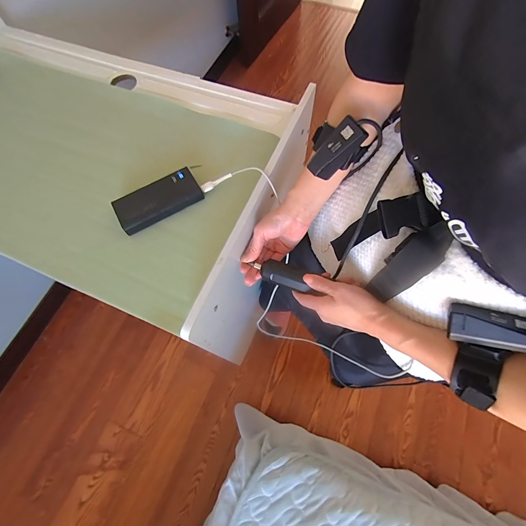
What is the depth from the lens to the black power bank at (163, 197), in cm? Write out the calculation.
Opposite edges: (118, 220), (196, 181)
Physical span across the view ≈ 14.9 cm
Span in the image = √((196 - 118)² + (220 - 181)²) = 87 px
Focal length ≈ 280 px
Distance from the camera = focal length · physical span / span in the image = 280 · 14.9 / 87 = 48.0 cm
